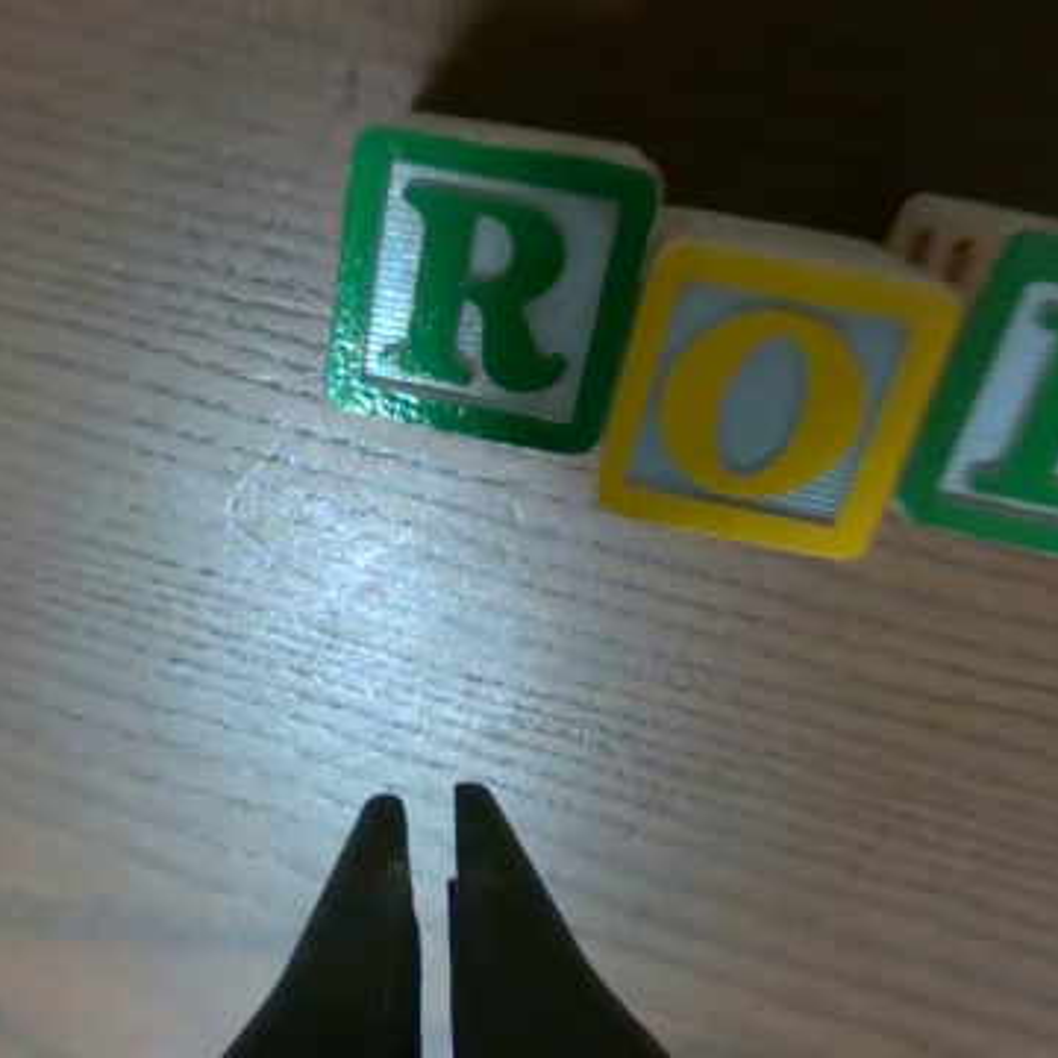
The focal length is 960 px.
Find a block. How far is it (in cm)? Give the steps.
Location: (501, 216)
Opposite edges: (464, 433), (514, 132)
Apparent size = sqrt((514 - 464)^2 + (433 - 132)^2) = 305 px
Actual size: about 3.0 cm
Depth = focal length * actual size / apparent size = 960 * 3.0 / 305 = 9.4 cm
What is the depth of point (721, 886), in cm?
16.0
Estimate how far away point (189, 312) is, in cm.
13.4
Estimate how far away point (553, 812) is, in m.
0.160
